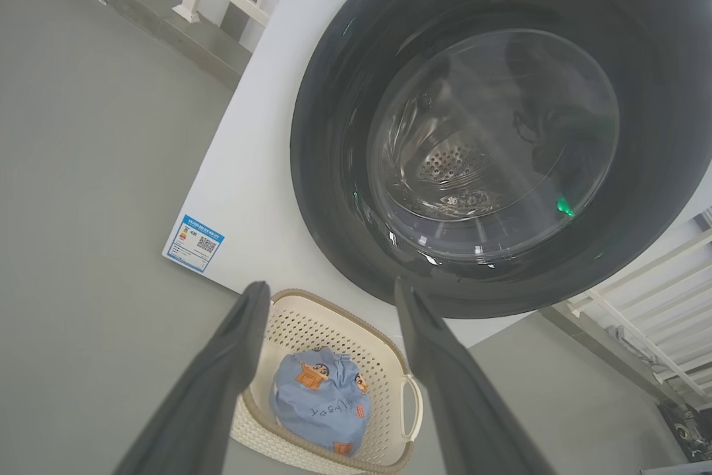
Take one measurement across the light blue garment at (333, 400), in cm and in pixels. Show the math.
True size ≈ 15.9 cm
Endpoints: (274, 380), (370, 413)
Size in the image = sqrt((370 - 274)^2 + (413 - 380)^2) = 102 px
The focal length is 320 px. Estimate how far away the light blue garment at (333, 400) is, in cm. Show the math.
Distance from the camera = focal length * true size / size in the image = 320 * 15.9 / 102 = 49.9 cm
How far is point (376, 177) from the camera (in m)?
0.436
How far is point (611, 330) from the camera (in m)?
1.928
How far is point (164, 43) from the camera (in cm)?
103.3
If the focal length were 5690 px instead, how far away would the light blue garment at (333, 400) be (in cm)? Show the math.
Distance from the camera = focal length * true size / size in the image = 5690 * 15.9 / 102 = 887.0 cm
